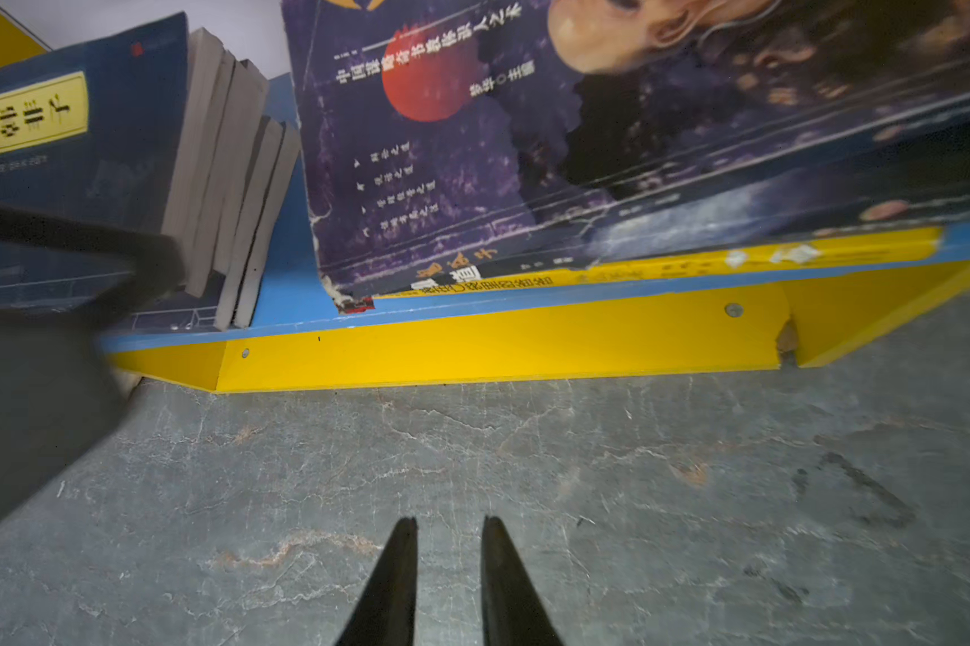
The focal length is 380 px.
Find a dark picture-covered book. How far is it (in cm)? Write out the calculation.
Location: (503, 127)
Edge pixels: (304, 151), (870, 151)
Size in pixels = 870 − 304 = 566 px
Real size ≈ 16.3 cm
Distance from the camera = focal length × real size ÷ size in pixels = 380 × 16.3 ÷ 566 = 10.9 cm
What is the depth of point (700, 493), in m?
0.234
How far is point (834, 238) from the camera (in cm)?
11.5
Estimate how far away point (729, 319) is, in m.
0.249
